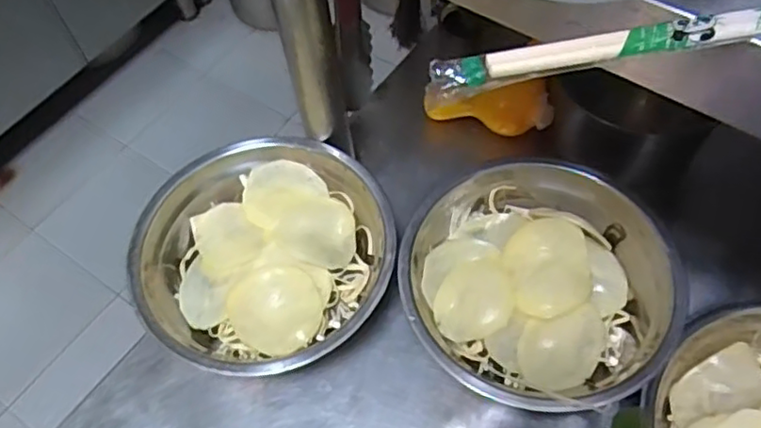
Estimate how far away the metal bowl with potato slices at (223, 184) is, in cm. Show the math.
Opposite edges: (127, 257), (394, 257)
Physical size: about 20.5 cm
Apparent size = 394 - 127 = 267 px
Focal length: about 640 px
Depth = focal length * physical size / apparent size = 640 * 20.5 / 267 = 49.1 cm
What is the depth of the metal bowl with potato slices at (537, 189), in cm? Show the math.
Opposite edges: (398, 287), (689, 287)
Physical size: about 21.5 cm
Apparent size = 689 - 398 = 291 px
Depth = focal length * physical size / apparent size = 640 * 21.5 / 291 = 47.3 cm
